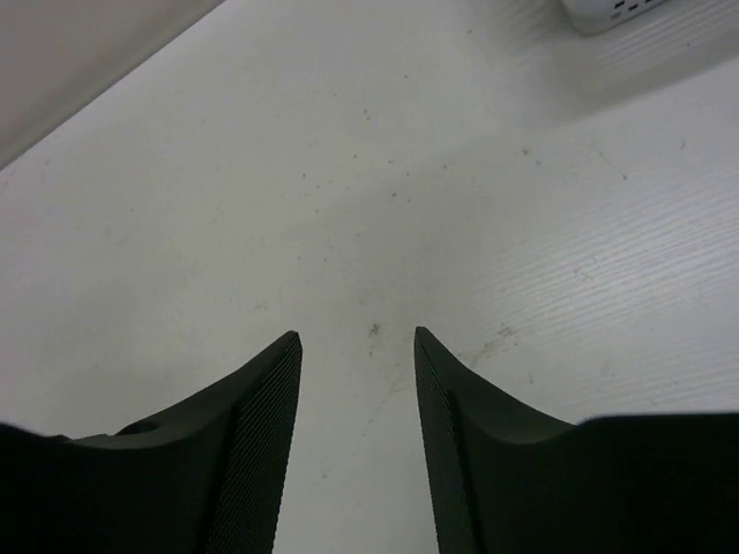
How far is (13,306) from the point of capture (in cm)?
57.7

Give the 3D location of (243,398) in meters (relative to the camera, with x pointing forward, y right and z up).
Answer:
(0.091, -0.026, -0.024)

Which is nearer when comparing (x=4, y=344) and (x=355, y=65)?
(x=355, y=65)

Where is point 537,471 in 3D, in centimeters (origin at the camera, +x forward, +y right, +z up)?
(4.5, 1.7, -1.9)

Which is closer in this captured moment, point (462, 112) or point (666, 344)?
point (666, 344)

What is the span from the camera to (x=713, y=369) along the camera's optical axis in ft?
0.829

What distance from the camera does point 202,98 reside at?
0.498 metres

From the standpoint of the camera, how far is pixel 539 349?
0.966 ft

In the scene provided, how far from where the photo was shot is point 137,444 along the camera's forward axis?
0.061 m

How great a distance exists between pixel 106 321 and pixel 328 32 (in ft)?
1.244

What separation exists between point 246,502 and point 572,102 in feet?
1.092

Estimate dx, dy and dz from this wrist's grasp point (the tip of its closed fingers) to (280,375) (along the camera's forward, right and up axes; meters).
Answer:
(-0.035, -0.018, -0.004)

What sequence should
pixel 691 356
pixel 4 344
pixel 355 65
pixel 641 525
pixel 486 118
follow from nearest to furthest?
pixel 641 525 → pixel 691 356 → pixel 486 118 → pixel 355 65 → pixel 4 344

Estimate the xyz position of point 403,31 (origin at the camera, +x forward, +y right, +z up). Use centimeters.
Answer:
(39.7, 2.8, 22.0)

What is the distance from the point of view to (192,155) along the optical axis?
1.591 ft

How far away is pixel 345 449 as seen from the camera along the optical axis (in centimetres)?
33.8

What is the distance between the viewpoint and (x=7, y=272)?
0.600 metres

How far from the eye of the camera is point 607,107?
30.8 centimetres

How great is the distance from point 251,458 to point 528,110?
323 mm

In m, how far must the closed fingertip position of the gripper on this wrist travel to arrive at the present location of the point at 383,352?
0.195

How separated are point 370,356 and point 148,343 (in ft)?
0.811

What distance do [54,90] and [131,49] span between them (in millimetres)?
138

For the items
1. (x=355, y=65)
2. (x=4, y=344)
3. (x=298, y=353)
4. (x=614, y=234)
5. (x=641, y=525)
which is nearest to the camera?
(x=641, y=525)

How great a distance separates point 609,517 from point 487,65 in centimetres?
37.9

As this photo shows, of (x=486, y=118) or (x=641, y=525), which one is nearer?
(x=641, y=525)

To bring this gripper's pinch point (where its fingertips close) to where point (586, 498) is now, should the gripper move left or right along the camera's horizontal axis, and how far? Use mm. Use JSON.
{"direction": "right", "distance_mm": 22}

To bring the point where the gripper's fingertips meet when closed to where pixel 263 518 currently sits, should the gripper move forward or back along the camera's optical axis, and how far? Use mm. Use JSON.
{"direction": "back", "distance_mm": 52}
